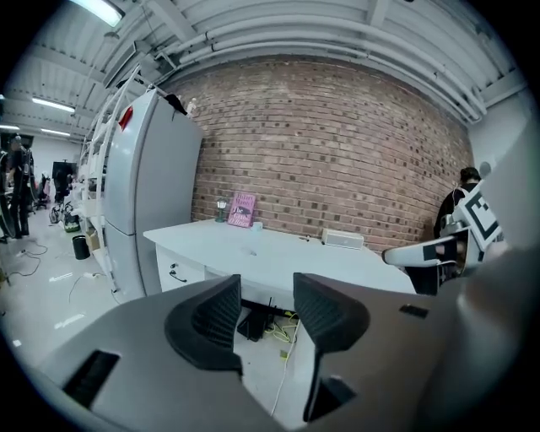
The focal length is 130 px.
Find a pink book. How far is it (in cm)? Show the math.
Location: (240, 216)
Endpoints: (230, 208), (252, 211)
Span in the image = sqrt((252 - 230)^2 + (211 - 208)^2) = 22 px
Real span: about 16.5 cm
Distance from the camera = focal length * real span / span in the image = 130 * 16.5 / 22 = 97.5 cm
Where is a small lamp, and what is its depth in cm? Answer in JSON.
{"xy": [222, 202], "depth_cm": 91.3}
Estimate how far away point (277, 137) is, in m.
0.88
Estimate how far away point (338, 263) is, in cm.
48.7
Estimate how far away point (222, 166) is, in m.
0.97
